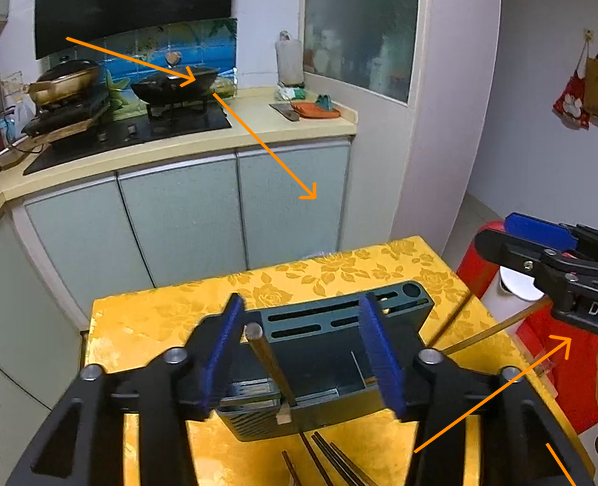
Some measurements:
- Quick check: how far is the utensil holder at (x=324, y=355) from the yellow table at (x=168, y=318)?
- ~0.278 m
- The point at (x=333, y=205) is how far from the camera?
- ~1.064 m
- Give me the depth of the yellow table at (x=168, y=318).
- ~0.415 m
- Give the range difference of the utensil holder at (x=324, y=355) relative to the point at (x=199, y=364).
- ~0.176 m
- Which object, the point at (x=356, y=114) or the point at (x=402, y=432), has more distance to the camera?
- The point at (x=356, y=114)
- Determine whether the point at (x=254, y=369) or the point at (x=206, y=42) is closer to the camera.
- The point at (x=254, y=369)
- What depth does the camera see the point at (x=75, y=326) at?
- ~0.954 m
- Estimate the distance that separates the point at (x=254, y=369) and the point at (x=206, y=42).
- ~1.258 m
